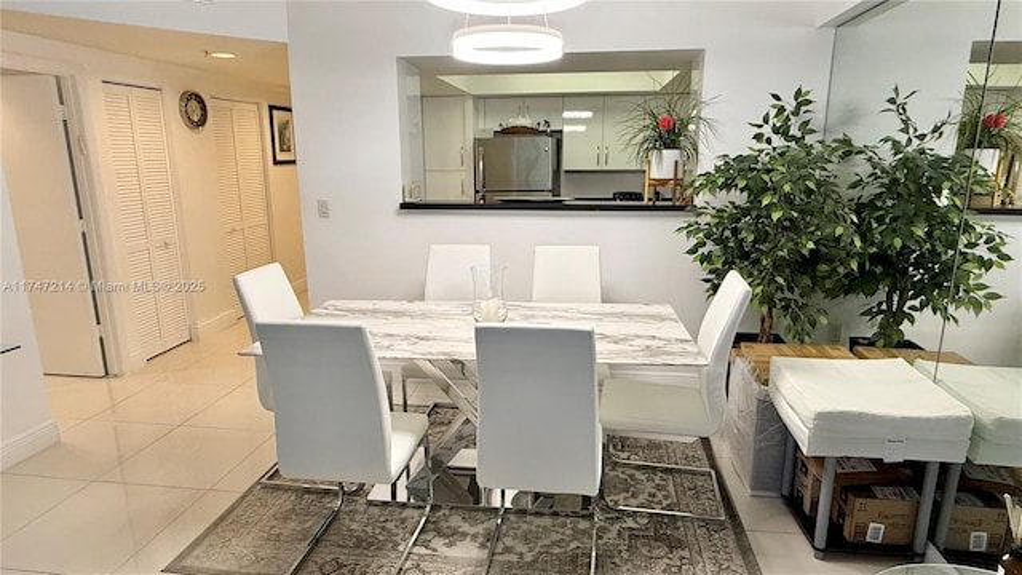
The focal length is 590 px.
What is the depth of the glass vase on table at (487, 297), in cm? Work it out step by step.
Edge pixels: (488, 265), (490, 323)
Real size: about 23.5 cm
Apparent size = sqrt((490 - 488)^2 + (323 - 265)^2) = 58 px
Distance from the camera = focal length * real size / apparent size = 590 * 23.5 / 58 = 239.1 cm
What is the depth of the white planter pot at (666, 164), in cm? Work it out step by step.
Edge pixels: (649, 164), (683, 164)
Real size: about 19.9 cm
Apparent size = 683 - 649 = 34 px
Distance from the camera = focal length * real size / apparent size = 590 * 19.9 / 34 = 345.3 cm
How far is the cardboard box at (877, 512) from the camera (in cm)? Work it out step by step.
Edge pixels: (836, 513), (917, 513)
Real size: about 30.0 cm
Apparent size = 917 - 836 = 81 px
Distance from the camera = focal length * real size / apparent size = 590 * 30.0 / 81 = 218.5 cm
